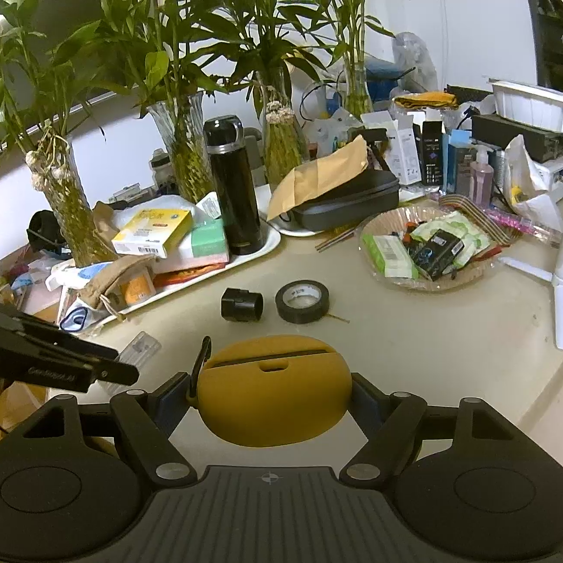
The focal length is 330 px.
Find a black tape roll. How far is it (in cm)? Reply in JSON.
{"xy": [302, 301], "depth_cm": 44.7}
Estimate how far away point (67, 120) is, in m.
0.426
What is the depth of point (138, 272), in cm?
46.9
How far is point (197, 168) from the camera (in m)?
0.580
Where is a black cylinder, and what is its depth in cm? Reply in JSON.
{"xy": [242, 305], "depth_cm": 41.3}
